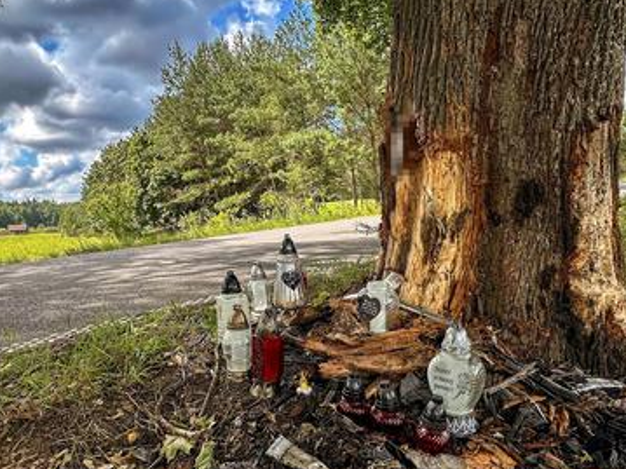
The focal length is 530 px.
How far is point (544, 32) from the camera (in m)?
1.384
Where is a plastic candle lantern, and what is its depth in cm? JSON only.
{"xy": [457, 380], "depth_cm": 118.8}
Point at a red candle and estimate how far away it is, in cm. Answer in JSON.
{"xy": [267, 351], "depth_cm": 138.2}
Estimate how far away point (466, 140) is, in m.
1.464
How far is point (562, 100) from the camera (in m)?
1.414
